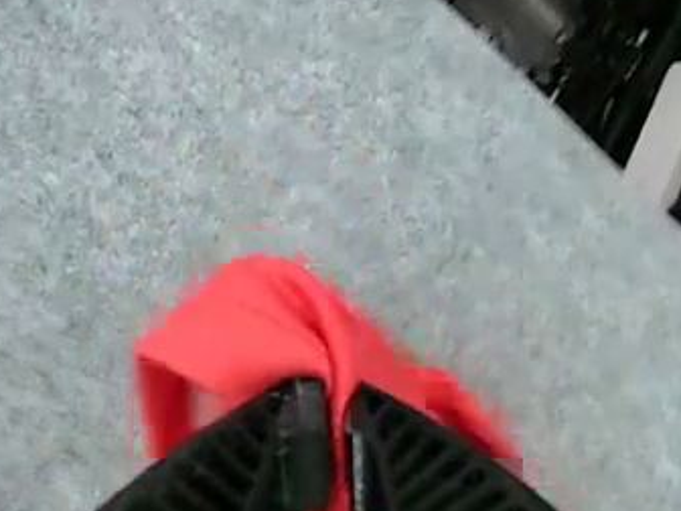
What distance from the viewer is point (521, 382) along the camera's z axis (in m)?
0.369

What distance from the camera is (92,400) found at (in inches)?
12.11

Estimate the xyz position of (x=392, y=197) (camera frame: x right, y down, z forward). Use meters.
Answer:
(0.021, -0.023, 0.367)

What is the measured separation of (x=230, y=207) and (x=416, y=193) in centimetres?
7.8

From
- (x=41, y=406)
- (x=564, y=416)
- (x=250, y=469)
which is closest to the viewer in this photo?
(x=250, y=469)

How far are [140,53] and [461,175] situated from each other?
0.136 m

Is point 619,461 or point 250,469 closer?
point 250,469

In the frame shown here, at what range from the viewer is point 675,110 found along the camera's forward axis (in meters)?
1.011

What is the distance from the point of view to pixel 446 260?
0.369 metres

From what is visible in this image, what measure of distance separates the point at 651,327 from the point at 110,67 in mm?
249

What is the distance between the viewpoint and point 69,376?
307mm

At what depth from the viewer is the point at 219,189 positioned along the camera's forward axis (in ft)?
1.119

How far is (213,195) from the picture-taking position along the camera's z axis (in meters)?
0.340

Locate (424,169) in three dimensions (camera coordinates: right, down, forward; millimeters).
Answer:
(34, -35, 376)

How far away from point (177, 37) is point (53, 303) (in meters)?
0.111

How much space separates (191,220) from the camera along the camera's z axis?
33.4cm
